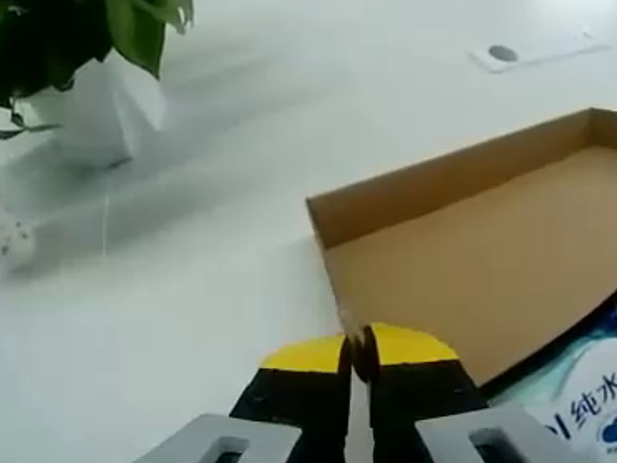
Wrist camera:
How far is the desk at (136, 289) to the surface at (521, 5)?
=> 68.2 cm.
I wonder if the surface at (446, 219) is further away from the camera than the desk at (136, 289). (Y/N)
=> N.
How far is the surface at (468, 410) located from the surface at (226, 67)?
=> 44.9 cm.
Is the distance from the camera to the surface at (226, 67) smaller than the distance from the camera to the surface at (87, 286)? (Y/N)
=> N.
